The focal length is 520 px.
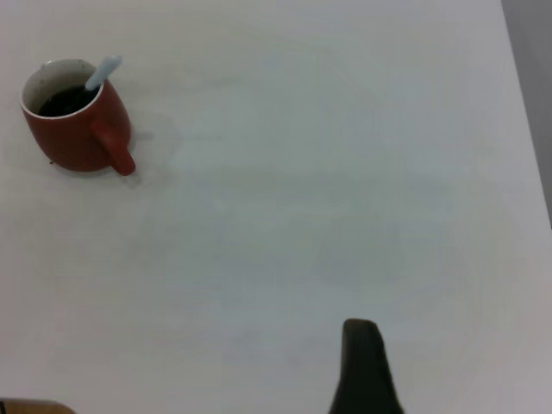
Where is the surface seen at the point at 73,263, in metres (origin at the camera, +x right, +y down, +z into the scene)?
(-0.189, 0.050, 0.505)

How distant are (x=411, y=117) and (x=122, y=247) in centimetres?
34.3

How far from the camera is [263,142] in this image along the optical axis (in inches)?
22.63

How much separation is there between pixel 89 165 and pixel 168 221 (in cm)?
9.7

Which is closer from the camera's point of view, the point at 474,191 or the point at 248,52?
the point at 474,191

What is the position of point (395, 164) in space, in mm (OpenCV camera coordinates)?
(133, -51, 562)

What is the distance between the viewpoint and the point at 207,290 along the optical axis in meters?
0.493

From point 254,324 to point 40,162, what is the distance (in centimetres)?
28.8

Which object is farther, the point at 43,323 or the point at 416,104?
the point at 416,104

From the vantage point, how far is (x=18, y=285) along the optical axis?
49.4cm

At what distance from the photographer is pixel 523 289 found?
49.6 cm

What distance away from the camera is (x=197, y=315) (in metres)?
0.481

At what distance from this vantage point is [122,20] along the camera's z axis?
2.176 ft

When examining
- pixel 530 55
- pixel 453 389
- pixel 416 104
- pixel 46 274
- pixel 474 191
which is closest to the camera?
pixel 453 389

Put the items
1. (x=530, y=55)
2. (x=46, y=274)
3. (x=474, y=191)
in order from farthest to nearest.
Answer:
(x=530, y=55) > (x=474, y=191) > (x=46, y=274)

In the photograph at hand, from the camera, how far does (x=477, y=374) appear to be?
457 mm

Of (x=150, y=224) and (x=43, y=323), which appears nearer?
(x=43, y=323)

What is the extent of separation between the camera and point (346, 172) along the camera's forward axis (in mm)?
557

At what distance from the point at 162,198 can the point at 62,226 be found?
101 mm

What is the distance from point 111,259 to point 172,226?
0.066 meters

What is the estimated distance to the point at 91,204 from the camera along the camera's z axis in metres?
0.536

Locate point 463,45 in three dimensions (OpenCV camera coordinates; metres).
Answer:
(0.235, -0.203, 0.647)

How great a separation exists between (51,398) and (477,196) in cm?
44.4
